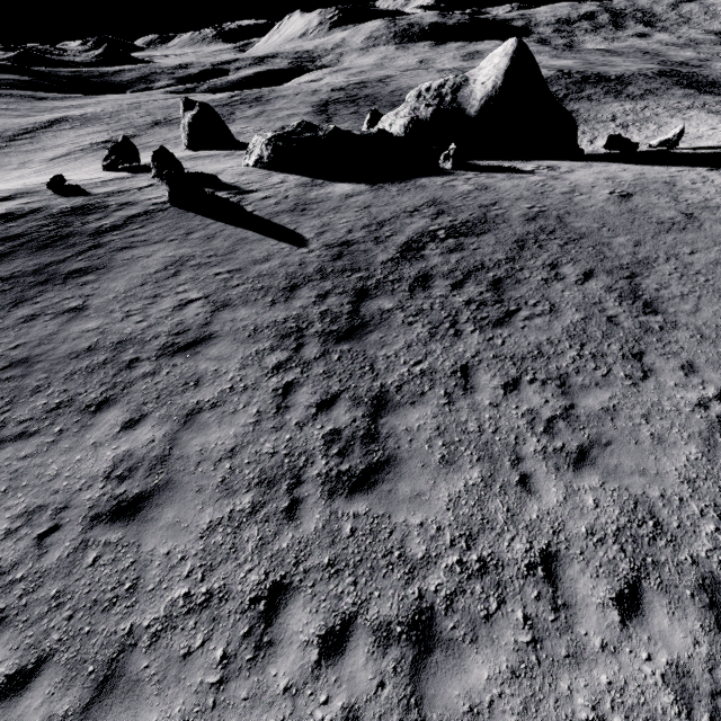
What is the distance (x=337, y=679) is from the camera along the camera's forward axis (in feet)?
15.0

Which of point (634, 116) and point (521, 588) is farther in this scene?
point (634, 116)

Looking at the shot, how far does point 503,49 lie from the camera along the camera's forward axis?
2472 cm

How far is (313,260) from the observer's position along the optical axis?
40.2ft

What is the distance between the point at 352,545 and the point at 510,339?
6.25 meters

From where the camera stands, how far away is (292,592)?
5316mm

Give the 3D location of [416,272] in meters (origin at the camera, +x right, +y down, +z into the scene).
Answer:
(1.79, -2.84, 11.59)

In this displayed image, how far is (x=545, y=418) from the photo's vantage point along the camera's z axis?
7.38m

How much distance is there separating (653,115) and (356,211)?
56905mm

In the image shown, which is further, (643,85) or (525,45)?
(643,85)

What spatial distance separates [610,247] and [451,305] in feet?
22.0

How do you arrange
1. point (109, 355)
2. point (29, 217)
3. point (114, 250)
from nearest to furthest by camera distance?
point (109, 355)
point (114, 250)
point (29, 217)

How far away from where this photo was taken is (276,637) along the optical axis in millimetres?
4934

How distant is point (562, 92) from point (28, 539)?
79.9m

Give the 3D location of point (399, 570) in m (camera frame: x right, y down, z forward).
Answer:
(0.59, 3.18, 5.46)

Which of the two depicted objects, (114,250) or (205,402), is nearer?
(205,402)

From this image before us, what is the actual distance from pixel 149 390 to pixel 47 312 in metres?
5.17

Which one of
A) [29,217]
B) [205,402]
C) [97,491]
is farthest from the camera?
[29,217]

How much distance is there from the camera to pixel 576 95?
5741 centimetres

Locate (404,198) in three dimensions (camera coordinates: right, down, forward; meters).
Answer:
(1.99, -7.25, 16.16)

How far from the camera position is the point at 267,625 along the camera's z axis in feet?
16.5

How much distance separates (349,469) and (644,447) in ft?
18.3

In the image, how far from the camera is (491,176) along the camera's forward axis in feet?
61.4
